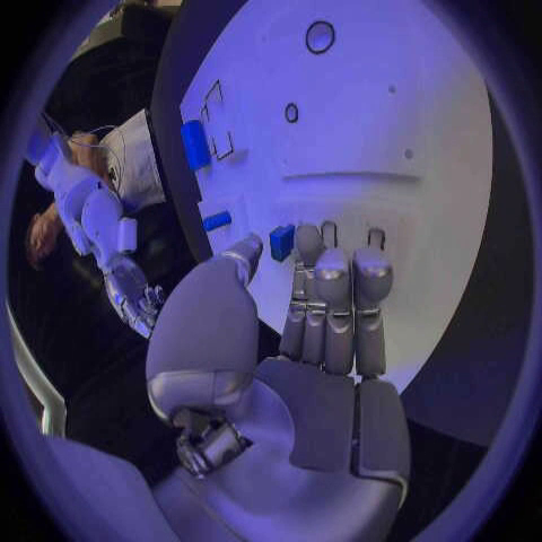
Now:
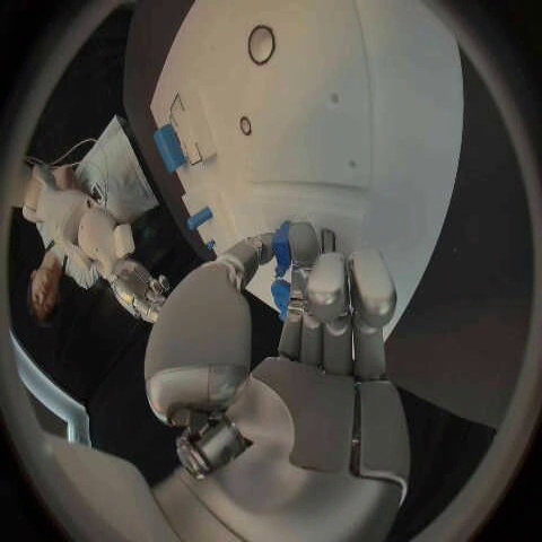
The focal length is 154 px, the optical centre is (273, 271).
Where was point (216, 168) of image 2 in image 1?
[244, 166]
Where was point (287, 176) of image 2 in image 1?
[335, 166]
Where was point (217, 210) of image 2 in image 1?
[236, 214]
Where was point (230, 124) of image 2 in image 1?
[273, 113]
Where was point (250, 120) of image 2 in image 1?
[297, 107]
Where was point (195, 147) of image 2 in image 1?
[228, 136]
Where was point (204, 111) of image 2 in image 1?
[242, 102]
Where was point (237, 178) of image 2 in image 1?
[269, 176]
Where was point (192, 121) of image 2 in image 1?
[229, 108]
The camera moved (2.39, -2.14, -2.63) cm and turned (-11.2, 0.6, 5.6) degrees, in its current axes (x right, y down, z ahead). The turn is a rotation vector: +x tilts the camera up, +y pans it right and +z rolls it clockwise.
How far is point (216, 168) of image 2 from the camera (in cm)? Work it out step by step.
Same point in image 1: (244, 166)
Lens distortion: too large to triangulate
Depth ≈ 16.1 cm
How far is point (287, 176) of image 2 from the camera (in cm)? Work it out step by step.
Same point in image 1: (335, 166)
Lens distortion: too large to triangulate
Depth ≈ 10.2 cm
